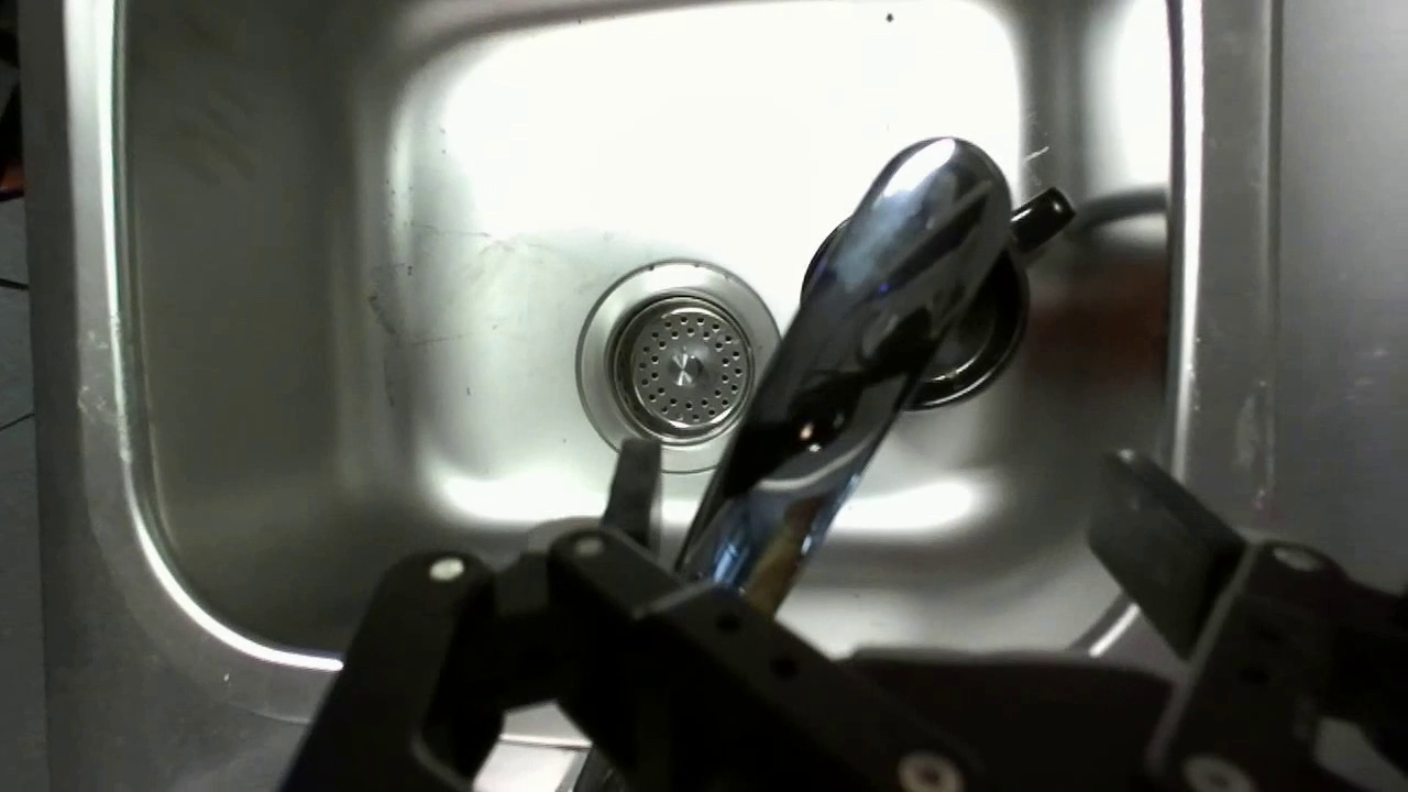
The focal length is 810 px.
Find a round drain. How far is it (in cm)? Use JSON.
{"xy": [682, 355], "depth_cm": 46.9}
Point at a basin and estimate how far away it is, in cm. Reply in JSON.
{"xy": [418, 168], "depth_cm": 48.4}
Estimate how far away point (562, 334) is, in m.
0.480
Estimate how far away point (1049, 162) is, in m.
0.409
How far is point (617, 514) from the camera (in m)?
0.133
